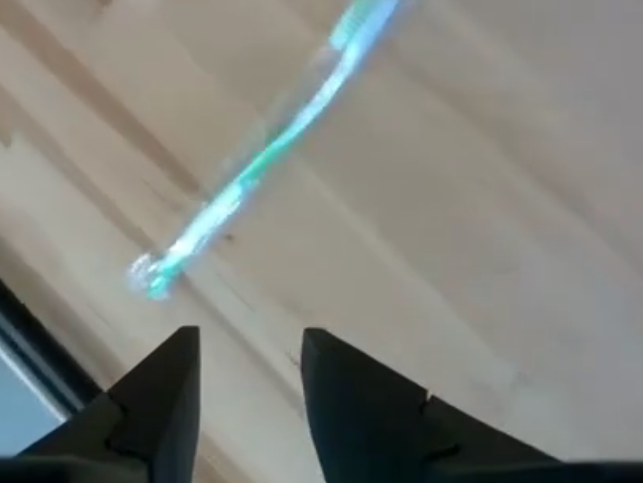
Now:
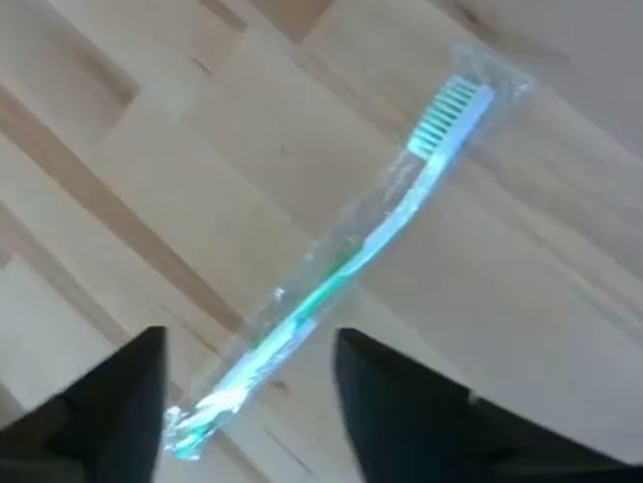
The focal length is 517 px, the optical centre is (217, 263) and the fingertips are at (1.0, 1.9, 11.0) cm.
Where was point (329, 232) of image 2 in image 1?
[268, 111]
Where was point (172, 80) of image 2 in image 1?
out of view
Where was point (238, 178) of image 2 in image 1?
[198, 67]
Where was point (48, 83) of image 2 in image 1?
out of view
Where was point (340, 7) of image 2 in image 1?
out of view
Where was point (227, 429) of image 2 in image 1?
[188, 271]
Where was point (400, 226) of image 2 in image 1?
[323, 106]
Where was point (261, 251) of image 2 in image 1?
[215, 128]
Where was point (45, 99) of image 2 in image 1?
out of view
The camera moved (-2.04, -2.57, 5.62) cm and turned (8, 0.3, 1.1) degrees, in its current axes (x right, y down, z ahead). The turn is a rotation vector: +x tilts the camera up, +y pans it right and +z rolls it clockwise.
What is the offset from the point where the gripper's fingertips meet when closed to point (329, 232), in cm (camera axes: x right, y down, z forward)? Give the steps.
Same point in image 1: (268, 111)
Lens distortion: small
Corrected for the turn = (268, 111) rotated by (-8, -0.3, -1.1) degrees = (262, 186)
Parallax in x = 262 − 329 = -67 px
Pixels from centre = 262 − 217 = 45 px
Depth = (focal length × move right − pixels from centre × move ahead) ÷ parallax = (517 × (-2.04) − 45 × 5.62) ÷ (-67) = (-1054.68 − 252.9) ÷ (-67) = -1307.58 ÷ (-67) = 19.5 cm
Right of the camera = (x − centre x) × depth ÷ focal length = (329 − 217) × 19.5 ÷ 517 = 4.2 cm
Down from the camera = (y − centre y) × depth ÷ focal length = (232 − 263) × 19.5 ÷ 517 = -1.2 cm
From the fingertips = (right, down, depth) − fingertips = (4.2, -1.2, 19.5) − (1.0, 1.9, 11.0) = (3.2, -3.1, 8.5) cm
Between the fingers? no
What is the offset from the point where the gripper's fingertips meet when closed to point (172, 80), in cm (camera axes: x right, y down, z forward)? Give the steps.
Same point in image 1: out of view, so can't triangulate
Estimated depth ≈ 20.8 cm
Right of the camera = (x − centre x) × depth ÷ focal length = (172 − 217) × 20.8 ÷ 517 = -1.8 cm
Down from the camera = (y − centre y) × depth ÷ focal length = (80 − 263) × 20.8 ÷ 517 = -7.4 cm
From the fingertips = (right, down, depth) − fingertips = (-1.8, -7.4, 20.8) − (1.0, 1.9, 11.0) = (-2.8, -9.3, 9.8) cm
Between the fingers? no
